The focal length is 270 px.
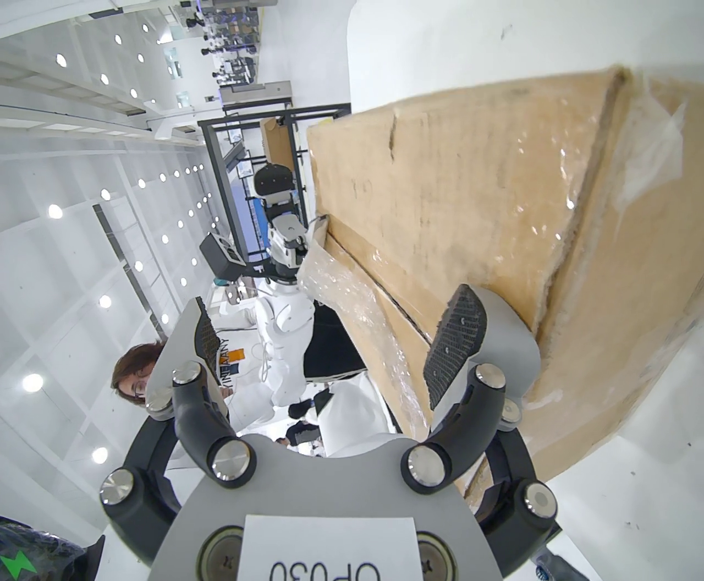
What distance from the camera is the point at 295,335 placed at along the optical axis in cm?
51.7

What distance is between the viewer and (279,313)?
467 millimetres

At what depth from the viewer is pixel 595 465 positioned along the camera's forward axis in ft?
0.687

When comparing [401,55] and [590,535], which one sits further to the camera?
[401,55]

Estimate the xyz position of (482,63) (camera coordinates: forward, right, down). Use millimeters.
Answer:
(219, 132, -199)

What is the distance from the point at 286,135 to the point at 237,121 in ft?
0.988

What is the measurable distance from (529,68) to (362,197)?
178 millimetres

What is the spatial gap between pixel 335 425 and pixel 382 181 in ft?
5.644

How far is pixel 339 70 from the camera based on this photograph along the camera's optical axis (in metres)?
2.108

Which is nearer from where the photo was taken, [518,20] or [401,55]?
[518,20]

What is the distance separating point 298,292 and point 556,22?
413mm

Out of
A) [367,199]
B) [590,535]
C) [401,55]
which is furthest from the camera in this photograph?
[401,55]

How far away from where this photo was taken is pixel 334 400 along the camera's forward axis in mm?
1648

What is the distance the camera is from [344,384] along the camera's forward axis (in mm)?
1689

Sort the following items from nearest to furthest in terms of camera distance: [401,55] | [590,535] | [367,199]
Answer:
[367,199] < [590,535] < [401,55]

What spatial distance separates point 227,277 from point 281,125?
1.160 meters

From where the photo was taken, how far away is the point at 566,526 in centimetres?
24.6

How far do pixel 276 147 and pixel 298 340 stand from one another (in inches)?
43.01

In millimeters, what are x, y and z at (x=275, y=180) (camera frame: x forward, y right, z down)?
(360, -86, -142)

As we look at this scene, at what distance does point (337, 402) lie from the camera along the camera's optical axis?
164.3 cm

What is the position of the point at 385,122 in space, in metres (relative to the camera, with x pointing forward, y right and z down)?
(0.111, 0.021, -0.070)

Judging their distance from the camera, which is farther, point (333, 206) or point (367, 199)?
point (333, 206)

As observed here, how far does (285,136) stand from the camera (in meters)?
1.245
